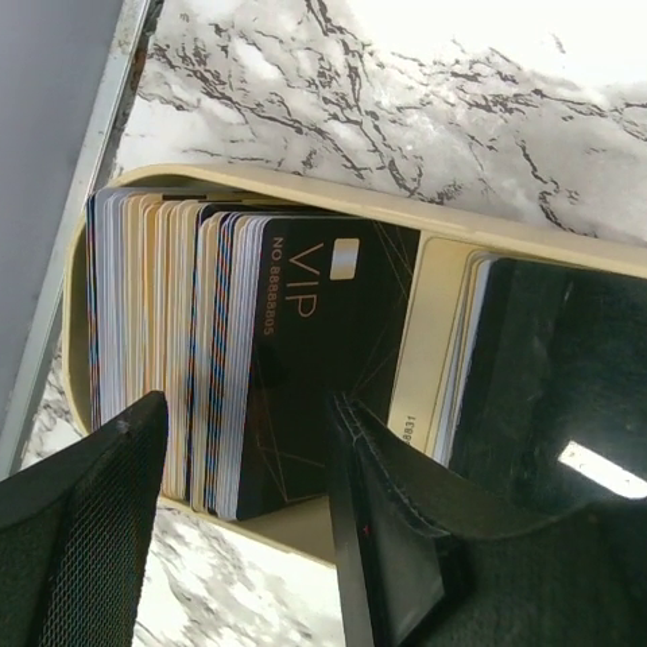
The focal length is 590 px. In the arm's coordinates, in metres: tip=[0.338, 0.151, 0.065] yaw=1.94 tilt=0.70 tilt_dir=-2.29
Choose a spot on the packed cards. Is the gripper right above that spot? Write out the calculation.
Packed cards: at (236, 337)
Going straight down, the gripper lands at: (249, 399)
Gap right in the picture ≈ -0.003 m
Gap up in the picture ≈ 0.016 m
Picture right, in the arm's axes = (cos(yaw), sin(yaw)) = (cos(1.94), sin(1.94)) = (-0.361, 0.933)
Picture up, in the arm's axes = (-sin(yaw), cos(yaw)) = (-0.933, -0.361)
Move = gap right × picture right + gap up × picture up = -0.003 × (-0.361, 0.933) + 0.016 × (-0.933, -0.361) = (-0.014, -0.009) m
Target = tip + move = (0.338, 0.151) + (-0.014, -0.009) = (0.324, 0.142) m
Length of the move = √((-0.014)² + (-0.009)²) = 0.017 m
Lined up (within 0.02 m)? 0.017 < 0.02, so yes
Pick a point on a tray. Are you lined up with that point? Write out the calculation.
Tray: at (561, 250)
Going straight down, the gripper lands at: (249, 399)
Gap right in the picture ≈ 0.069 m
Gap up in the picture ≈ 0.042 m
Picture right, in the arm's axes = (cos(yaw), sin(yaw)) = (cos(1.94), sin(1.94)) = (-0.361, 0.933)
Picture up, in the arm's axes = (-sin(yaw), cos(yaw)) = (-0.933, -0.361)
Move = gap right × picture right + gap up × picture up = 0.069 × (-0.361, 0.933) + 0.042 × (-0.933, -0.361) = (-0.064, 0.049) m
Target = tip + move = (0.338, 0.151) + (-0.064, 0.049) = (0.274, 0.200) m
Length of the move = √((-0.064)² + 0.049²) = 0.081 m
Lined up (within 0.02 m)? 0.081 ≥ 0.02, so no
